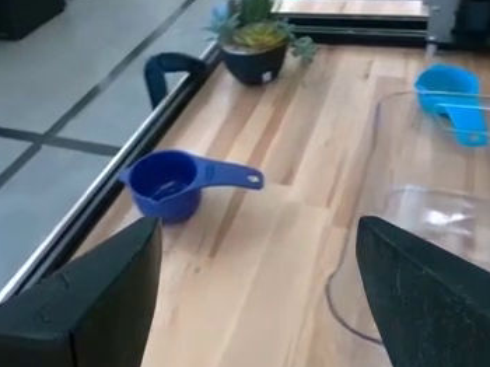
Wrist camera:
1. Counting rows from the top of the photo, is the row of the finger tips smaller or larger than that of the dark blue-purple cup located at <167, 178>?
The row number is larger for the finger tips.
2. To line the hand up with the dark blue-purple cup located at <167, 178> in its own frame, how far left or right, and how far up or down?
Go 2.9 in left and 5.4 in down.
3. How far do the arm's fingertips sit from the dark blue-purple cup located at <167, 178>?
15.8 in, roughly.
